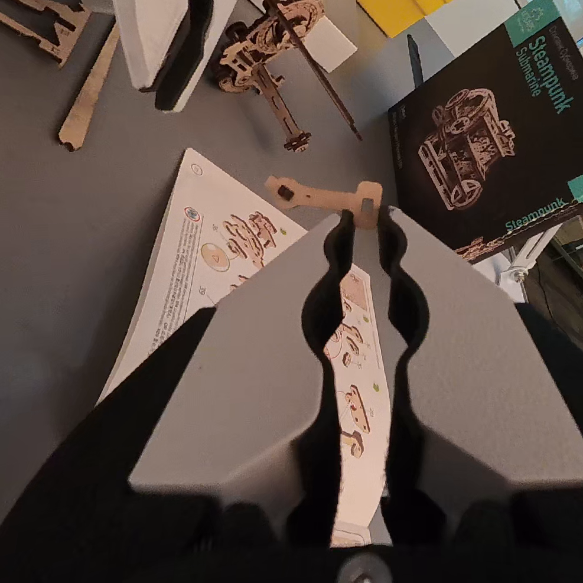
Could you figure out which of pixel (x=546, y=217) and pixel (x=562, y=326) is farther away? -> Pixel (x=562, y=326)
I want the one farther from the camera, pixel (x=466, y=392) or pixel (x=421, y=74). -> Pixel (x=421, y=74)
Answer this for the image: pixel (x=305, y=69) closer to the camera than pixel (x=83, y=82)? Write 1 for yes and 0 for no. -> 0
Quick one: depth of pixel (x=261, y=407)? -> 78 mm
